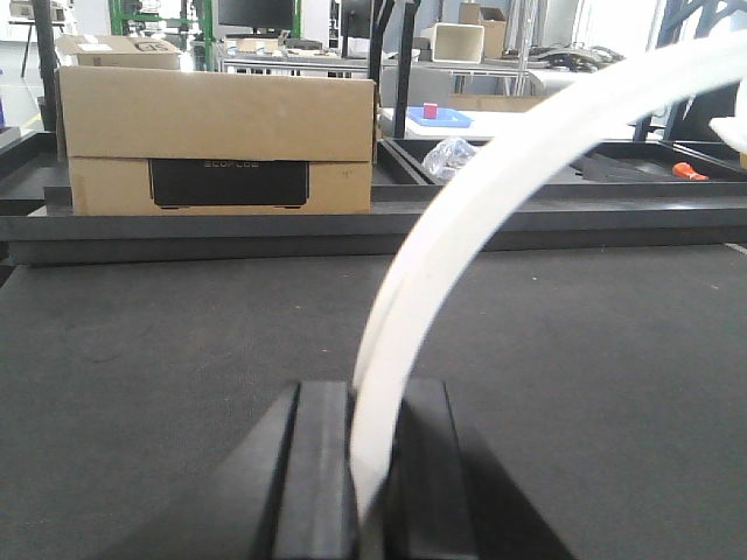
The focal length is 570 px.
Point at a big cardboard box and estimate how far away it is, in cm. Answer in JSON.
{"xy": [161, 142], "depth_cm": 85.5}
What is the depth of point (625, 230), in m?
1.07
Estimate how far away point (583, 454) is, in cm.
57.3
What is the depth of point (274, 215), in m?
0.91
